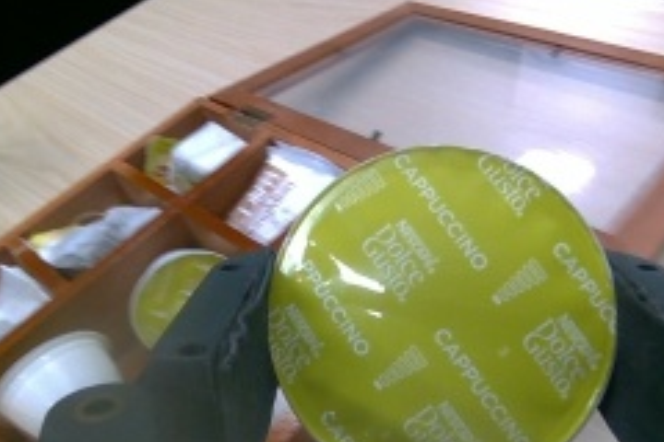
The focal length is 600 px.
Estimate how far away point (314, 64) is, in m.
0.394
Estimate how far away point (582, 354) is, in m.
0.084
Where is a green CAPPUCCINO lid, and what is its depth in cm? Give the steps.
Pixel: (441, 294)
Endpoints: (269, 320), (612, 320)
Size in pixels = 612 - 269 = 343 px
True size ≈ 4.9 cm
Distance = focal length · true size / size in pixels = 600 · 4.9 / 343 = 8.6 cm
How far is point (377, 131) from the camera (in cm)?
37.1
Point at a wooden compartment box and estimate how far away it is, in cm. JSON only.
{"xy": [626, 120], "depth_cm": 33.3}
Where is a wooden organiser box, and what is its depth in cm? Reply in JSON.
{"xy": [247, 109], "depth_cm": 34.3}
